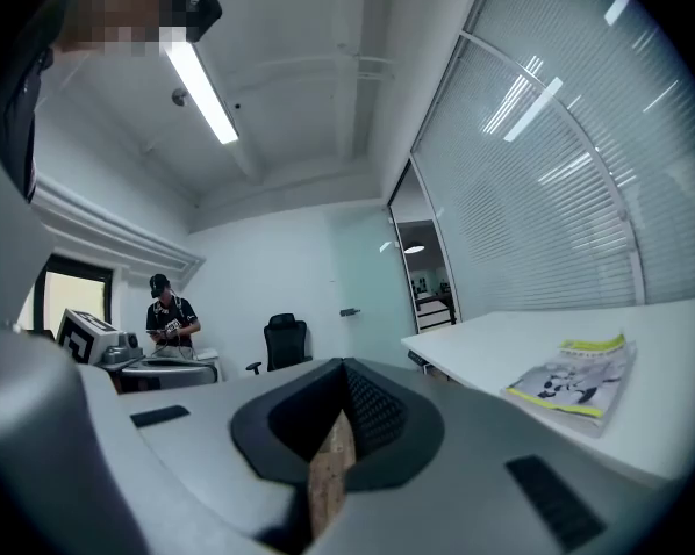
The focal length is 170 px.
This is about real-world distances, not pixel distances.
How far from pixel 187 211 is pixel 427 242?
13.003 ft

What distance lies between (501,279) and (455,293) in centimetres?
42.7

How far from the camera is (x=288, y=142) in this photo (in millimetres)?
2000

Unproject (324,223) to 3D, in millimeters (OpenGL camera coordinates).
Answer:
(-286, 688, -2158)

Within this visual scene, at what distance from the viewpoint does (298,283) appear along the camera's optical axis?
202.1cm

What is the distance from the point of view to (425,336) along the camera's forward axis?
2.461ft

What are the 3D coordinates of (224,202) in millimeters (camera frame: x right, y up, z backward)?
(-1847, 1132, -2194)

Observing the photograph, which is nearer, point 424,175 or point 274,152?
point 424,175

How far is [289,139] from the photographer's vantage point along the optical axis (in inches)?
77.54

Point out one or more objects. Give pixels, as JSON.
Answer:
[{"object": "book", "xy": [572, 376]}]

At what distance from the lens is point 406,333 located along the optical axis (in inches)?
77.34

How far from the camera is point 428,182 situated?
4.129ft

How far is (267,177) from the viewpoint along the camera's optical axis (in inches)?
90.18

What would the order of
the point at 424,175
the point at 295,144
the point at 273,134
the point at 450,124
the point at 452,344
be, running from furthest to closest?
1. the point at 295,144
2. the point at 273,134
3. the point at 424,175
4. the point at 450,124
5. the point at 452,344

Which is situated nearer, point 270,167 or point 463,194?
point 463,194

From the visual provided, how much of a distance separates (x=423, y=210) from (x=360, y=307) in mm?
1753

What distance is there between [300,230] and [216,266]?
1244mm

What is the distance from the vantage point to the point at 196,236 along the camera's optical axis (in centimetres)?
207.4
